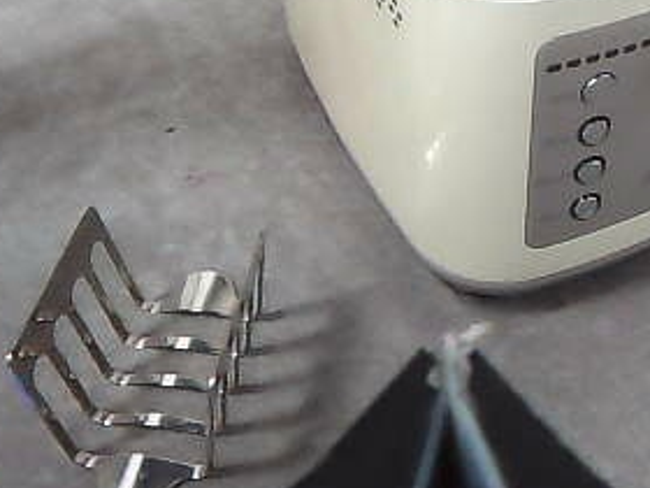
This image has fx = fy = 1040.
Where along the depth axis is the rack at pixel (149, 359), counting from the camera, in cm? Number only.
46.4
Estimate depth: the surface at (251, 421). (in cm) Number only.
44.0
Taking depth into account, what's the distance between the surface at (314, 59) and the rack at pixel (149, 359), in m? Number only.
0.166
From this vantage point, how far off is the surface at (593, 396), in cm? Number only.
42.9
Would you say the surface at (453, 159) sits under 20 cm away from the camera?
No.
